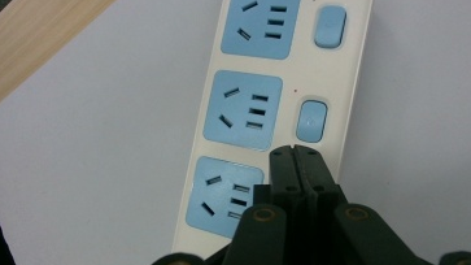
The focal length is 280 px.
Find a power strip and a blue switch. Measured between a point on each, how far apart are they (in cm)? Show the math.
Power strip: pixel (280, 90), depth ≈ 12.7 cm
Blue switch: pixel (313, 116), depth ≈ 12.3 cm
Difference in the image plane ≈ 1.9 cm
Depth difference = 12.7 − 12.3 = 0.4 cm
Distance = √(difference in the image plane² + depth difference²) = √(1.9² + 0.4²) = 1.9 cm
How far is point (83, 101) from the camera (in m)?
0.19
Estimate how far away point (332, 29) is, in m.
0.12
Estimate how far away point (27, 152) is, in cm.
20.3
